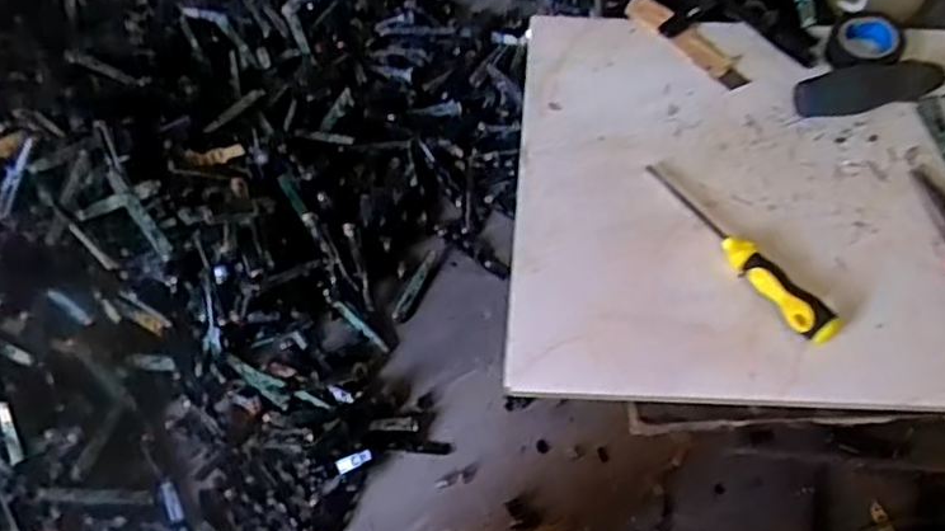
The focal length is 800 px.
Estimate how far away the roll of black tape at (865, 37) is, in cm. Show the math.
Opposite edges: (825, 44), (905, 37)
True span across the view ≈ 5.9 cm
Span in pixels = sqrt((905 - 825)^2 + (44 - 37)^2) = 80 px
Depth = focal length * true span / span in pixels = 800 * 5.9 / 80 = 59.0 cm
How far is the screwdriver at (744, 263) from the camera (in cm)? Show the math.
Opposite edges: (645, 168), (838, 330)
True span across the view ≈ 16.3 cm
Span in pixels = sqrt((838 - 645)^2 + (330 - 168)^2) = 252 px
Depth = focal length * true span / span in pixels = 800 * 16.3 / 252 = 51.7 cm
